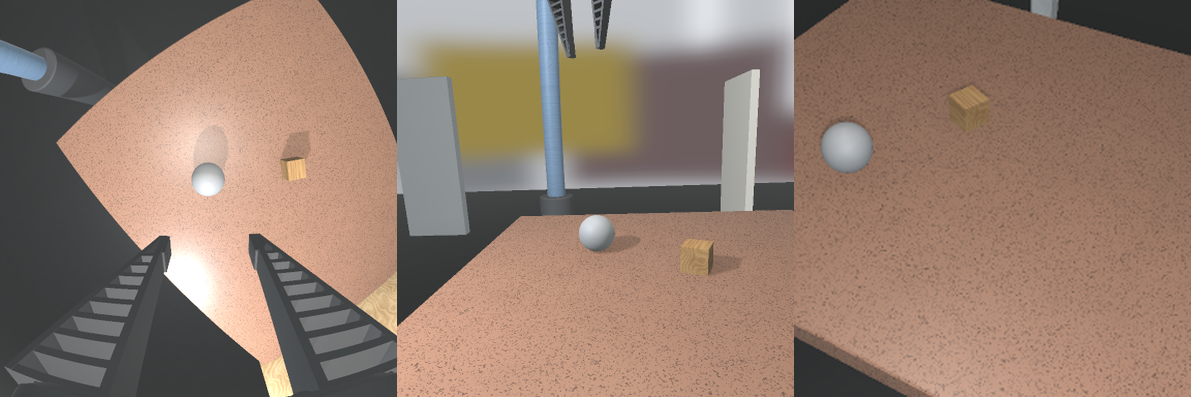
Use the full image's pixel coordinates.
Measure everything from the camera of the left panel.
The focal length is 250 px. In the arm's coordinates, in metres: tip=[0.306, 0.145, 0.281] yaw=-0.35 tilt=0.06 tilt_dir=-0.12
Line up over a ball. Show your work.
Ball: at (207, 178)
Going straight down, the gripper lands at: (198, 175)
Gap right in the picture ~ 0.013 m
Gap up in the picture ~ -0.005 m
Picture right, in the arm's axes = (cos(yaw), sin(yaw)) = (cos(-0.35), sin(-0.35)) = (0.939, -0.343)
Picture up, in the arm's axes = (-sin(yaw), cos(yaw)) = (0.343, 0.939)
Move = gap right * picture right + gap up * picture up = 0.013 * (0.939, -0.343) + (-0.005) * (0.343, 0.939) = (0.010, -0.009) m
Goal = tip + move = (0.306, 0.145) + (0.010, -0.009) = (0.316, 0.136) m
Distance to move = sqrt(0.010**2 + (-0.009)**2) = 0.013 m
Lined up already (within 0.02 m)? 0.013 < 0.02, so yes
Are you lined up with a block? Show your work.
Block: at (293, 168)
Going straight down, the gripper lands at: (198, 175)
Gap right in the picture ~ 0.165 m
Gap up in the picture ~ 0.006 m
Picture right, in the arm's axes = (cos(yaw), sin(yaw)) = (cos(-0.35), sin(-0.35)) = (0.939, -0.343)
Picture up, in the arm's axes = (-sin(yaw), cos(yaw)) = (0.343, 0.939)
Move = gap right * picture right + gap up * picture up = 0.165 * (0.939, -0.343) + 0.006 * (0.343, 0.939) = (0.157, -0.051) m
Goal = tip + move = (0.306, 0.145) + (0.157, -0.051) = (0.463, 0.094) m
Distance to move = sqrt(0.157**2 + (-0.051)**2) = 0.165 m
Lined up (within 0.02 m)? 0.165 >= 0.02, so no
